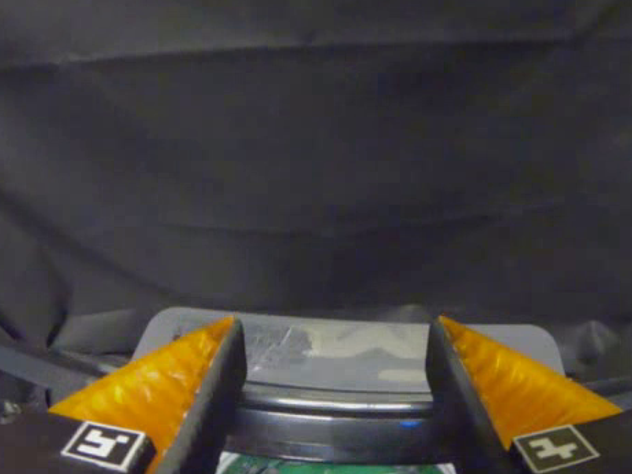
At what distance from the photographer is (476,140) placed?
1.442 feet

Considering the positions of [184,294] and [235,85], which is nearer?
[235,85]

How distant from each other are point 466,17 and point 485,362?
0.36m

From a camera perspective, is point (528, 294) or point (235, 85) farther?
point (528, 294)

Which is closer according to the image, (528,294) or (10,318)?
(528,294)

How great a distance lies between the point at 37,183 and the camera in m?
0.52

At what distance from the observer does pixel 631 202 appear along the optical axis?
47.6 centimetres

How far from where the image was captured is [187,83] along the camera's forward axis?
40.7cm

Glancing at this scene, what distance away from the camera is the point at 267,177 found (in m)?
0.49

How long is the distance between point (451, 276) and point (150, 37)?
48.0 centimetres

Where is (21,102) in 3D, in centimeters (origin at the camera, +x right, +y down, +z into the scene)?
(-36.8, -16.5, 43.0)

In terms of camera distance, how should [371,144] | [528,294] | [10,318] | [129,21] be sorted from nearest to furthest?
[129,21] < [371,144] < [528,294] < [10,318]

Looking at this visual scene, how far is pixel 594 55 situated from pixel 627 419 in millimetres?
436

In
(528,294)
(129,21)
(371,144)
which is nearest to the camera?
(129,21)

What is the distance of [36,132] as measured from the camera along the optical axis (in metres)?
0.46

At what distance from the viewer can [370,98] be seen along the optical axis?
1.348 feet

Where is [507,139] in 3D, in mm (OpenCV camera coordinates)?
(207, -115, 436)

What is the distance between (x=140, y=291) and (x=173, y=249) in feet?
0.40

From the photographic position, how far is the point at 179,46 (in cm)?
37.7

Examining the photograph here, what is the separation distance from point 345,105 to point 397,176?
0.371 feet

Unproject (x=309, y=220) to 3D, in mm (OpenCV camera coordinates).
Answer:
(-7, -22, 527)

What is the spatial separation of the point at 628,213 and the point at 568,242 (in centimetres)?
9.9

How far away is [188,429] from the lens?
0.10 meters
